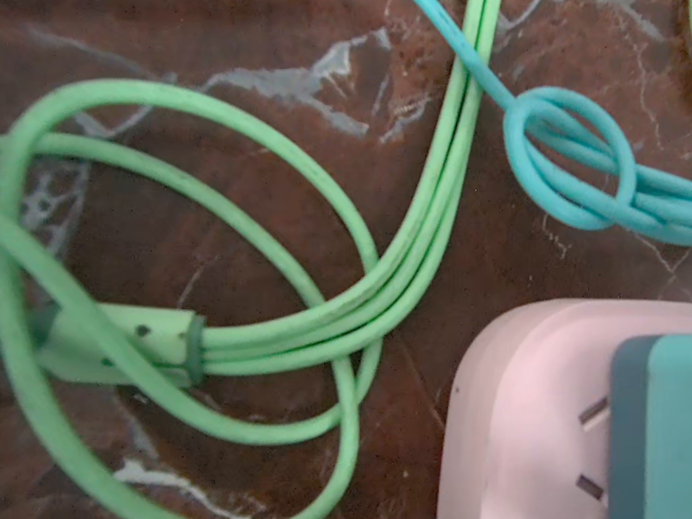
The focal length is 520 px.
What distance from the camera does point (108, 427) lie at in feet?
0.367

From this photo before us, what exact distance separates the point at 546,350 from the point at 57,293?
7.9 centimetres

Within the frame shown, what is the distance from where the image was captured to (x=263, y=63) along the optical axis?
0.389 ft

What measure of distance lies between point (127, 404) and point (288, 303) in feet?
0.110

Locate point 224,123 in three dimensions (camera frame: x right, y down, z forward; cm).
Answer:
(-2.0, -2.3, 10.6)

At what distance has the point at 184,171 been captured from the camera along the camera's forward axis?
0.380ft

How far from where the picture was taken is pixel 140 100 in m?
0.103

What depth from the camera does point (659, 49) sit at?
12.9 cm

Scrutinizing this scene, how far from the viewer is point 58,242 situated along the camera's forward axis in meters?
0.113

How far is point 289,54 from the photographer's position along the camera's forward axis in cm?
11.9

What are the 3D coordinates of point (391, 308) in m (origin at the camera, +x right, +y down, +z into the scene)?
(0.011, 0.010, 0.111)

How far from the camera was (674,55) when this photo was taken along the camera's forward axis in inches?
5.11

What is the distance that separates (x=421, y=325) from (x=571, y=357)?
38mm

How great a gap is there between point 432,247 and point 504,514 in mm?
53
